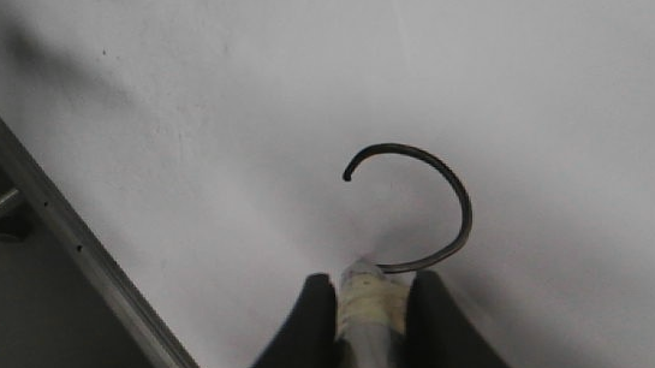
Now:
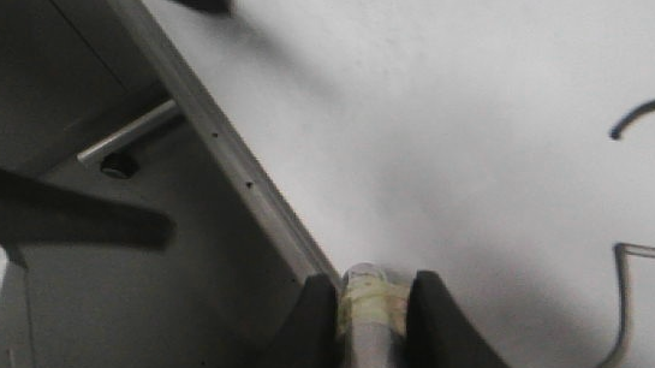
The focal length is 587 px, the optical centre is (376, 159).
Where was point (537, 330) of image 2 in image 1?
hidden
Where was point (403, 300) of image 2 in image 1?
on the gripper
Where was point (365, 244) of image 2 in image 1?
[183, 292]
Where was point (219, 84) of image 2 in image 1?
[45, 155]
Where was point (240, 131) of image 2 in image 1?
[68, 198]
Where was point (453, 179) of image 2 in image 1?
[243, 227]
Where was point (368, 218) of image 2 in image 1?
[182, 268]
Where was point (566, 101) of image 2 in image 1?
[314, 154]
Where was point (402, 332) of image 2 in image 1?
on the gripper
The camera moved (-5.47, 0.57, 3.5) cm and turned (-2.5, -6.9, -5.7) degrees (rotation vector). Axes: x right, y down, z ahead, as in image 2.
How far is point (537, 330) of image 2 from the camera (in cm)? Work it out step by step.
Match in image 1: hidden, so can't triangulate
Depth by eye: about 19.7 cm
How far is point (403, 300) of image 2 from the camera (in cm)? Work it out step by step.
Match in image 1: it moves with the camera, so can't triangulate
Depth by eye: about 13.6 cm
